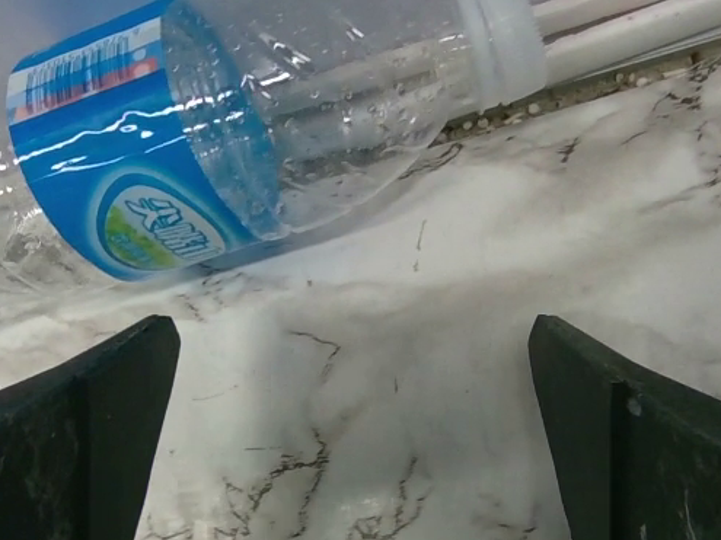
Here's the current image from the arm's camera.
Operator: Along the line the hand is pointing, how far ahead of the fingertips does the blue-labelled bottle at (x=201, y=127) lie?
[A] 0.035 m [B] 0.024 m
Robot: B
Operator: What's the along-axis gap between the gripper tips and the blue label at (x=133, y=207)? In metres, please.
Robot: 0.016 m.
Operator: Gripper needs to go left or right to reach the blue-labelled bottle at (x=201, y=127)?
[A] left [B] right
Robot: A
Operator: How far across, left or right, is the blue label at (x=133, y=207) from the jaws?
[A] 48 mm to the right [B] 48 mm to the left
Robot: B
